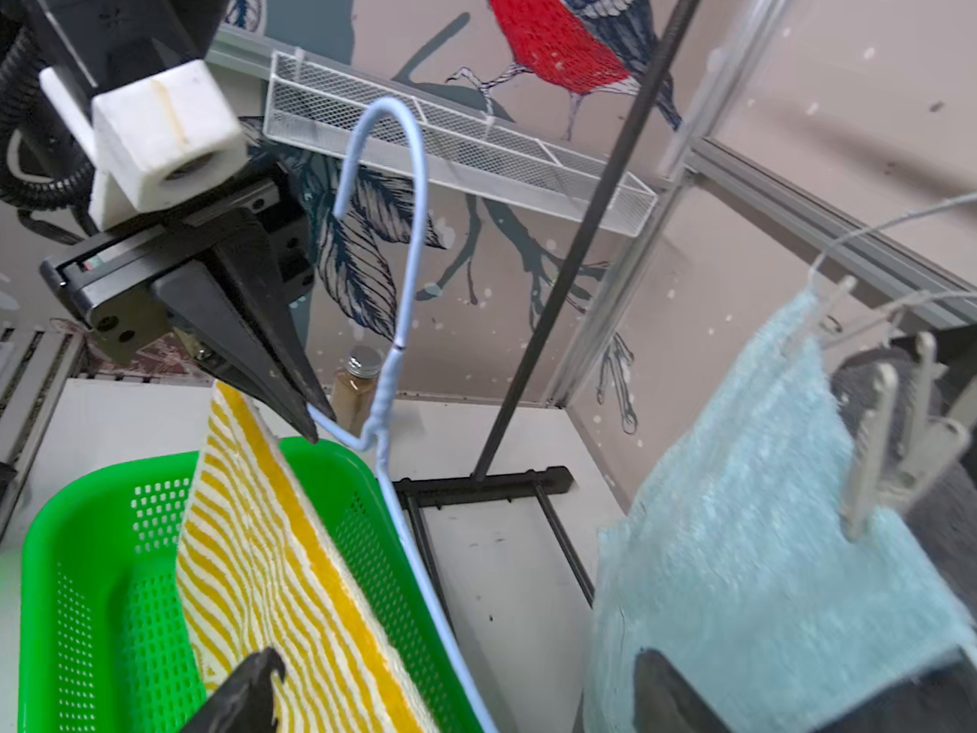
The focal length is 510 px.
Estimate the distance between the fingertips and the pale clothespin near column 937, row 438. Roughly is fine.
About 216mm
